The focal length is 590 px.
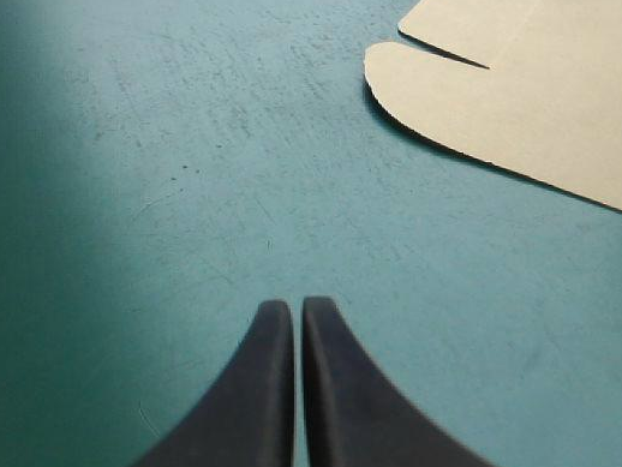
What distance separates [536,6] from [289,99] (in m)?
0.258

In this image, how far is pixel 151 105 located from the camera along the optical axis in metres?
0.454

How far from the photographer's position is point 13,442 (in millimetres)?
280

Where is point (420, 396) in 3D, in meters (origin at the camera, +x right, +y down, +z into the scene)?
(0.052, 0.077, 0.292)

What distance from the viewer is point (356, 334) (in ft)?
1.030

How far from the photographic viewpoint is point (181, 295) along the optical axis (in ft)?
1.088

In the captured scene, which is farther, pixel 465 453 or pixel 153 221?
pixel 153 221

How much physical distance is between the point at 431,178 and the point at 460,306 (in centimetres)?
10.0

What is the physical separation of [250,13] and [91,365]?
0.371m

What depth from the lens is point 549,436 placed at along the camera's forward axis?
11.03 inches

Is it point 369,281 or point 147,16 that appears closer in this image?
point 369,281

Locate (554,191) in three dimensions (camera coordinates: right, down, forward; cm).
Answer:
(15.3, -2.7, 38.2)

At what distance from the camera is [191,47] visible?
1.676 feet

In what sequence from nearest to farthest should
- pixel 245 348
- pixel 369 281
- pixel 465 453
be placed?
pixel 465 453 < pixel 245 348 < pixel 369 281

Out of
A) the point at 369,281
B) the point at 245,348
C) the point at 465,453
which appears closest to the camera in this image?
the point at 465,453

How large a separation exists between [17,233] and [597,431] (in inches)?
13.08

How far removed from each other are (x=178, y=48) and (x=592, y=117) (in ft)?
1.106

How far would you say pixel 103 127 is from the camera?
1.428 ft

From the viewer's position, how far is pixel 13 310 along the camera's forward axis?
12.90 inches

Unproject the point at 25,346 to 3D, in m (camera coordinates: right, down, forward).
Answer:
(-0.149, 0.059, 0.313)

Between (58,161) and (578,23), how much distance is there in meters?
0.443

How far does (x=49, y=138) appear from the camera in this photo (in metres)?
0.428

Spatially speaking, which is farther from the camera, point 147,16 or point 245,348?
point 147,16
